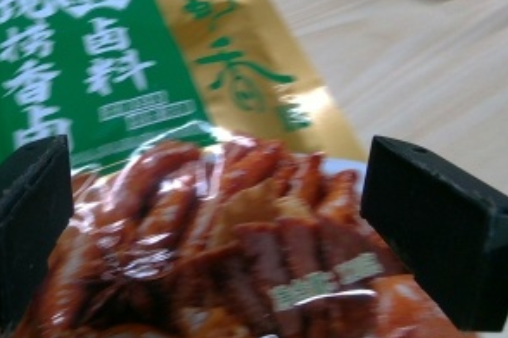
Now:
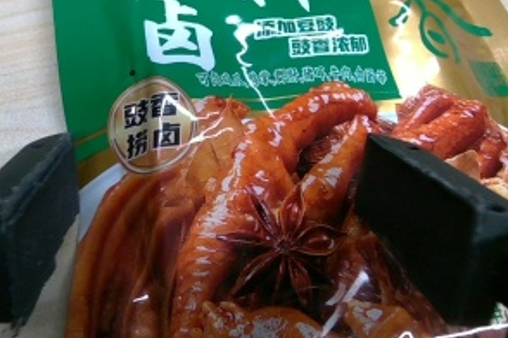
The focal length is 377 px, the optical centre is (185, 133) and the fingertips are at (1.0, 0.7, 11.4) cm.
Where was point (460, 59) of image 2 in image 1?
[266, 107]
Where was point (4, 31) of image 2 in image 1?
out of view
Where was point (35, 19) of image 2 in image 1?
out of view
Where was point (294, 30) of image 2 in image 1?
[133, 107]
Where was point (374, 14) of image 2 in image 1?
[197, 83]
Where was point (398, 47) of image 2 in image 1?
[215, 106]
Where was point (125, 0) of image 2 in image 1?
[1, 114]
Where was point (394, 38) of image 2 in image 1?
[212, 100]
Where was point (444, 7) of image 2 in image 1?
[255, 67]
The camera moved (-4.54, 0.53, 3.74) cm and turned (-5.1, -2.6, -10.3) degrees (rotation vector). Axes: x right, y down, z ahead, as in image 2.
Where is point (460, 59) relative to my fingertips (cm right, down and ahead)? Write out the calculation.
Match in image 1: (266, 107)
Lens distortion: small
Without the rotation = (266, 107) rotated by (5.1, 2.6, 10.3) degrees = (291, 90)
Parallax in x = 291 - 460 = -169 px
Pixels from centre = 291 - 185 = 106 px
Depth = (focal length * move right - pixels from centre * move ahead) / parallax = (377 * (-4.54) - 106 * 3.74) / (-169) = (-1711.58 - 396.44) / (-169) = -2108.02 / (-169) = 12.5 cm
Right of the camera: about 9.3 cm
Down from the camera: about -2.5 cm
From the fingertips = (right, down, depth) - fingertips = (9.3, -2.5, 12.5) - (1.0, 0.7, 11.4) = (8.3, -3.2, 1.1) cm
Between the fingers? no
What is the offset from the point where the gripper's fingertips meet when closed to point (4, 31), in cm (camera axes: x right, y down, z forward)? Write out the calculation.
Match in image 1: out of view, so can't triangulate
Depth: about 12.6 cm
Right of the camera = (x - centre x) * depth / focal length = (4 - 185) * 12.6 / 377 = -6.0 cm
Down from the camera = (y - centre y) * depth / focal length = (31 - 133) * 12.6 / 377 = -3.4 cm
From the fingertips = (right, down, depth) - fingertips = (-6.0, -3.4, 12.6) - (1.0, 0.7, 11.4) = (-7.0, -4.1, 1.2) cm
Between the fingers? no
